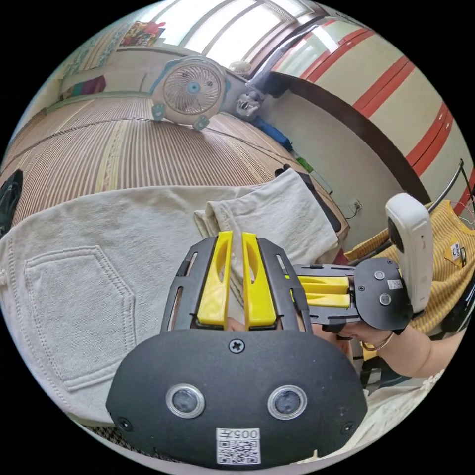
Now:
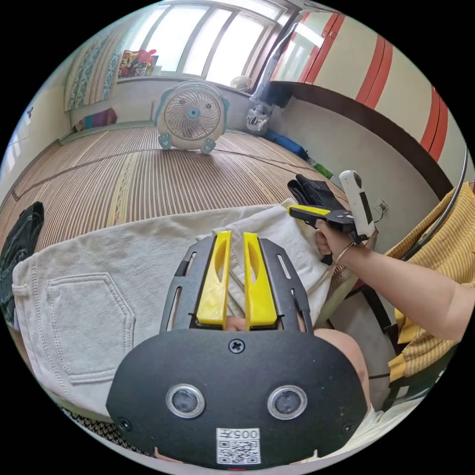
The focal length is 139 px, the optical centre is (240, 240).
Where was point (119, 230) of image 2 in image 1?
[112, 197]
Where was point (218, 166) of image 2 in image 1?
[210, 144]
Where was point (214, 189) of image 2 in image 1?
[208, 166]
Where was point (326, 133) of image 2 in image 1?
[314, 130]
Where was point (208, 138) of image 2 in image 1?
[203, 115]
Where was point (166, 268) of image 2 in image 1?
[167, 241]
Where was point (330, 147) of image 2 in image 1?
[316, 143]
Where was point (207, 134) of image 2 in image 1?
[202, 111]
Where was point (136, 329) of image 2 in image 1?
[136, 311]
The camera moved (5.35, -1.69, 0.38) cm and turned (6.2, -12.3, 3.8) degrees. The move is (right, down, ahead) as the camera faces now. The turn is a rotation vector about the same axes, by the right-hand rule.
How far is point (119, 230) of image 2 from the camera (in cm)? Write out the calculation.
Match in image 1: (112, 197)
Lens distortion: too large to triangulate
Estimated depth ≈ 18.4 cm
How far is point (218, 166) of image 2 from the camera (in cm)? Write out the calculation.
Match in image 1: (210, 144)
Lens distortion: too large to triangulate
Estimated depth ≈ 51.2 cm
